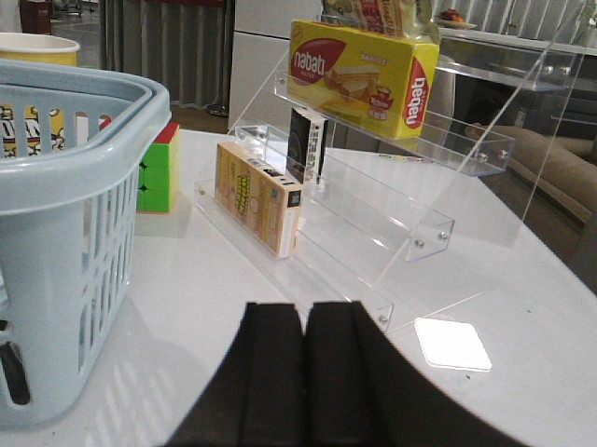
The yellow-red nabati box at pixel x=367, y=78 lies at roughly 18.3 inches from the camera.
The yellow-red nabati box at pixel x=367, y=78 has a width of 3.6 inches.
The real-world distance between the basket at pixel x=67, y=195 and the yellow-red nabati box at pixel x=367, y=78 is approximately 13.5 inches.
From the lens, the basket at pixel x=67, y=195 is about 7.8 inches away.
